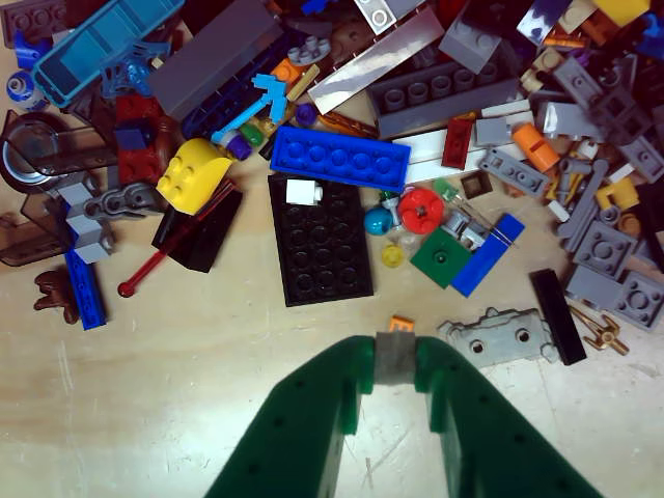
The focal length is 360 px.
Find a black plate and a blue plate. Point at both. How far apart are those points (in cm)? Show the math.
Black plate: pixel (320, 240), depth ≈ 19.9 cm
Blue plate: pixel (341, 158), depth ≈ 19.0 cm
Difference in the image plane ≈ 4.4 cm
Depth difference = 19.9 - 19.0 = 0.9 cm
Total distance = √(difference in the image plane² + depth difference²) = √(4.4² + 0.9²) = 4.5 cm
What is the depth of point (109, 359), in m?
0.23
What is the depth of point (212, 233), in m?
0.21
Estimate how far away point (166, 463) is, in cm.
21.4
